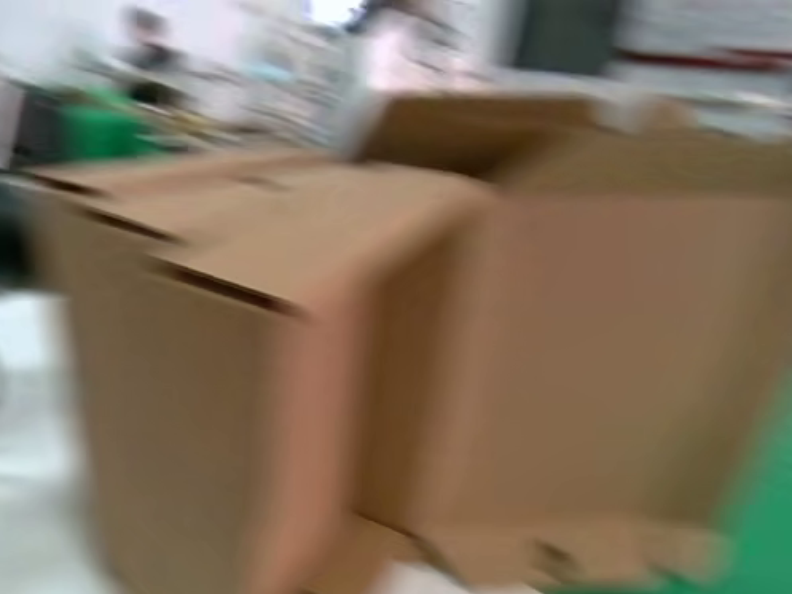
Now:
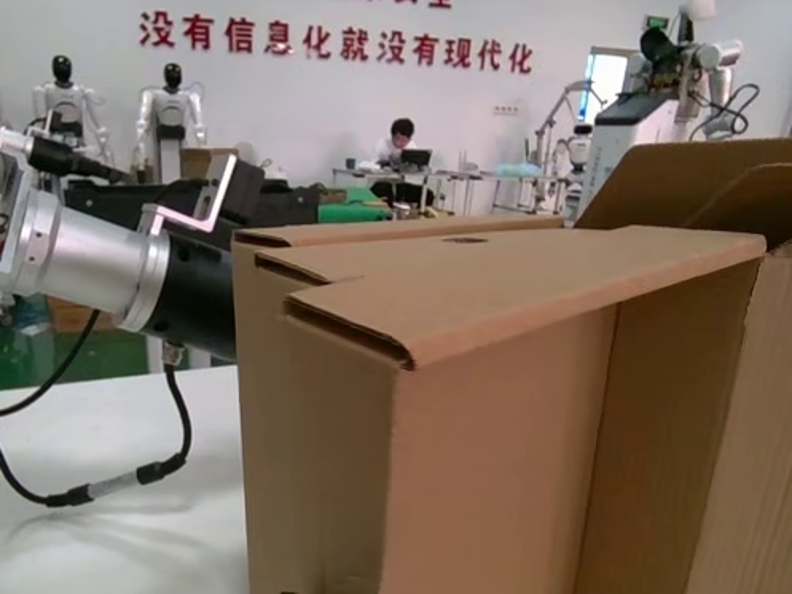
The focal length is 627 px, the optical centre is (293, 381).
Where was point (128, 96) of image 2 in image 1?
out of view
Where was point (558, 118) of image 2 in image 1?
[300, 19]
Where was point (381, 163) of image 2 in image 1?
[120, 58]
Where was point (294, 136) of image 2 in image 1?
[20, 22]
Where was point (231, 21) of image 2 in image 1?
out of view
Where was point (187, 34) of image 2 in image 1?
out of view
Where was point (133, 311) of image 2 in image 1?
out of view
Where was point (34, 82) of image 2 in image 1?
out of view
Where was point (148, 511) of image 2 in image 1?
out of view
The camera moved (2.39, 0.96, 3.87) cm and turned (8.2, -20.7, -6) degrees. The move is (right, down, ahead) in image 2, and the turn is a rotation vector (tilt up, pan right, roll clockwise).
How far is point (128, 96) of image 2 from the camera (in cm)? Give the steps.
In image 1: out of view, so can't triangulate
Estimated depth ≈ 437.2 cm
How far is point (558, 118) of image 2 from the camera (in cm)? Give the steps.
In image 1: (300, 19)
Lens distortion: small
Without the rotation = (300, 19) rotated by (-8.2, 20.7, 6) degrees = (564, 122)
Shift in x = 564 - 558 = 6 px, too small to triangulate
Estimated depth ≈ 521.0 cm
